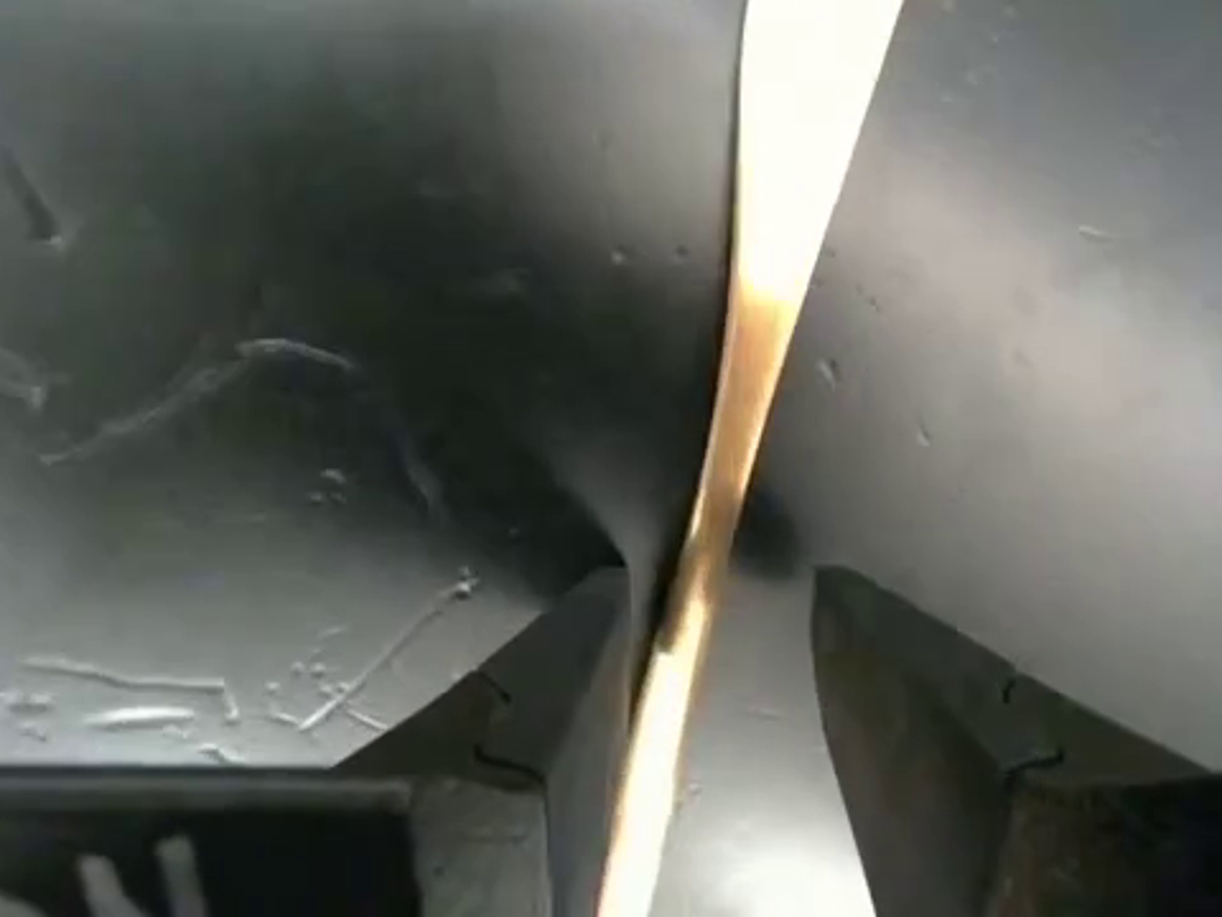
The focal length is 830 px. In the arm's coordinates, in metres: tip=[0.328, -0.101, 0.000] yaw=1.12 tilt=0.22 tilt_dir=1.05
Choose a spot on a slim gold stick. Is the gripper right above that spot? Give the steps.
Slim gold stick: pixel (815, 39)
Where the gripper would land: (706, 585)
Offset right in the image ~ 0.010 m
Offset up in the image ~ 0.067 m
Image right, in the arm's axes = (cos(yaw), sin(yaw)) = (cos(1.12), sin(1.12)) = (0.436, 0.900)
Image up, in the arm's axes = (-sin(yaw), cos(yaw)) = (-0.900, 0.436)
Move = offset right * image right + offset up * image up = 0.010 * (0.436, 0.900) + 0.067 * (-0.900, 0.436) = (-0.056, 0.038) m
Target = tip + move = (0.328, -0.101) + (-0.056, 0.038) = (0.272, -0.063) m
Length of the move = sqrt((-0.056)**2 + 0.038**2) = 0.068 m
Lined up (within 0.02 m)? 0.068 >= 0.02, so no
